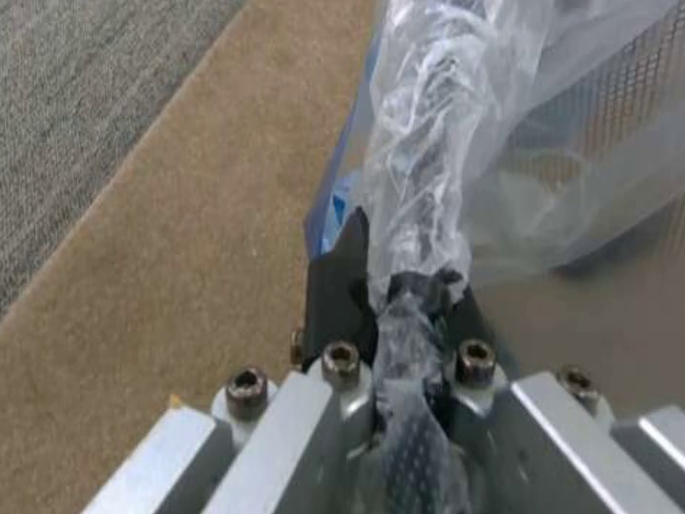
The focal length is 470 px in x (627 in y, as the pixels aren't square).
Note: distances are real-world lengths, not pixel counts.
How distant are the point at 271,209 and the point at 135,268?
0.135 meters

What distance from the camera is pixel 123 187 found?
44.6 cm

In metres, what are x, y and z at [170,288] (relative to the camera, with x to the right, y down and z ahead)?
(-0.153, 0.021, 0.415)

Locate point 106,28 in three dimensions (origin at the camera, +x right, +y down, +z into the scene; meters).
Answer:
(-0.271, -0.198, 0.529)

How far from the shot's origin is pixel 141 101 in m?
0.496

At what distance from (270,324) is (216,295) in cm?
5.3

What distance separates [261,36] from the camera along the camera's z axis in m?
0.575

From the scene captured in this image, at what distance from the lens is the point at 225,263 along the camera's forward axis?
0.438m

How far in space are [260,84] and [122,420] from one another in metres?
0.316

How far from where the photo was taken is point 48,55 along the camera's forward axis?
19.49 inches

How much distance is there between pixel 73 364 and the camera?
1.216 ft

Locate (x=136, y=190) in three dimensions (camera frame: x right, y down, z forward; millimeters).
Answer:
(-199, -48, 448)

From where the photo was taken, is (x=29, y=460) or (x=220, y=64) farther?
(x=220, y=64)

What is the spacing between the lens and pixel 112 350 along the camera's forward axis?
1.252 feet

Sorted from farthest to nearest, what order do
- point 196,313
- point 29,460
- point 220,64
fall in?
point 220,64 > point 196,313 > point 29,460

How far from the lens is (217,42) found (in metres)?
0.556

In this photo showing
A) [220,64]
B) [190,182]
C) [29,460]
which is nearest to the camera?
[29,460]

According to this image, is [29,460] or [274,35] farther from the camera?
[274,35]

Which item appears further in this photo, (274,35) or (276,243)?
(274,35)

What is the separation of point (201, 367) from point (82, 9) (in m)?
0.368

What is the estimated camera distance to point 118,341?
0.386 m

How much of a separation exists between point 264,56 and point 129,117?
167 millimetres

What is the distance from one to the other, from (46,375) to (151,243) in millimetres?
118
